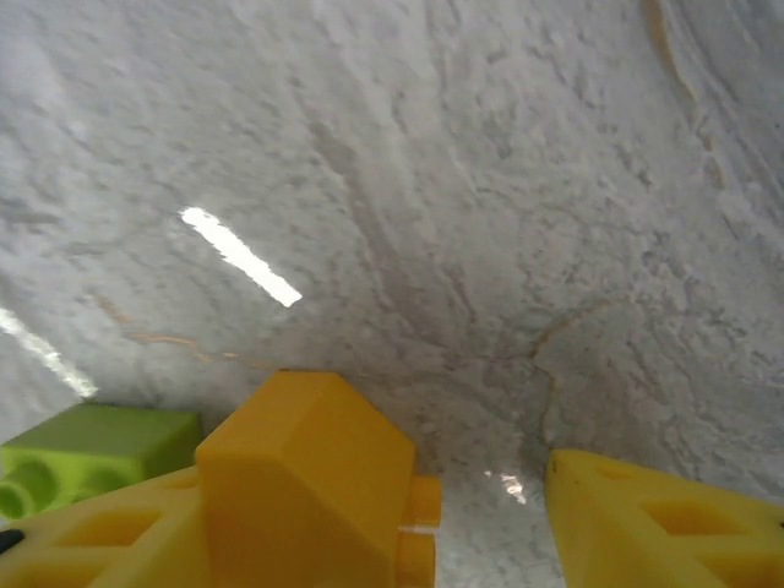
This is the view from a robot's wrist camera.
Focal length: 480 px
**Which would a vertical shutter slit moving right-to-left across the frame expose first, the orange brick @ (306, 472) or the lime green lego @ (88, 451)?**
the orange brick

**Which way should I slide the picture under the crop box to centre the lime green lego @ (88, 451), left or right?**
right

